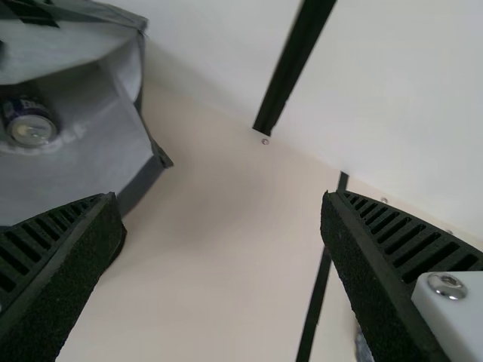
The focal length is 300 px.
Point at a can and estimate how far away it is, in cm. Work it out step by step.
Location: (29, 126)
Edge pixels: (19, 96), (36, 146)
Size in pixels = sqrt((36 - 19)^2 + (146 - 96)^2) = 53 px
Real size ≈ 6.9 cm
Distance = focal length * real size / size in pixels = 300 * 6.9 / 53 = 39.1 cm
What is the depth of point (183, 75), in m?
0.55
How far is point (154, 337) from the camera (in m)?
0.35
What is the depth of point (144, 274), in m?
0.39
